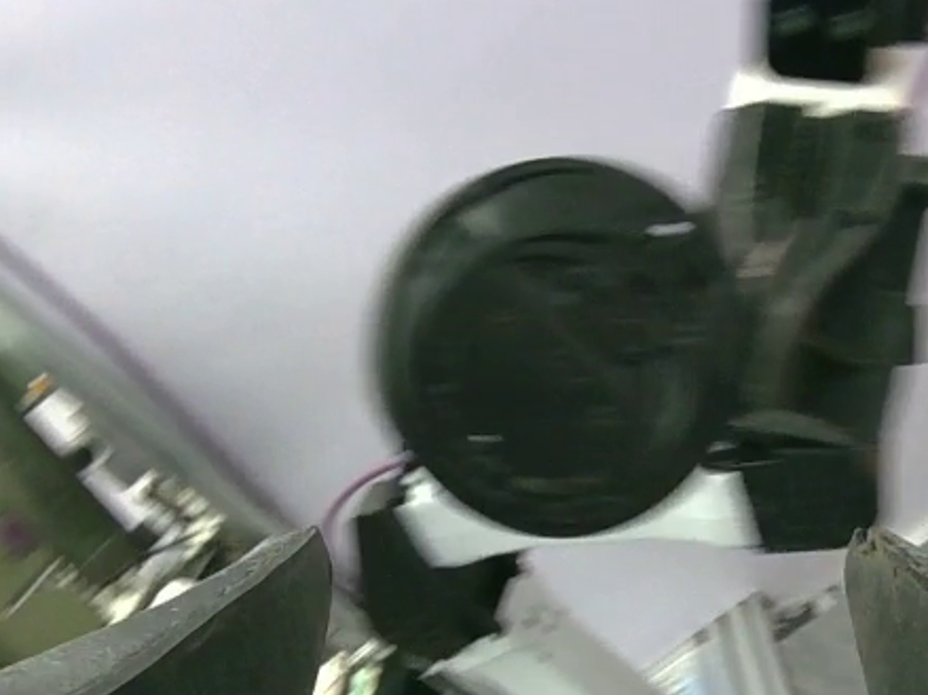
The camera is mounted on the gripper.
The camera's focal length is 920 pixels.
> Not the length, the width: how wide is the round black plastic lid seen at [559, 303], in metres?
roughly 0.081 metres
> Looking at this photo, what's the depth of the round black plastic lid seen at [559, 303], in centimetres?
roughly 20.0 centimetres
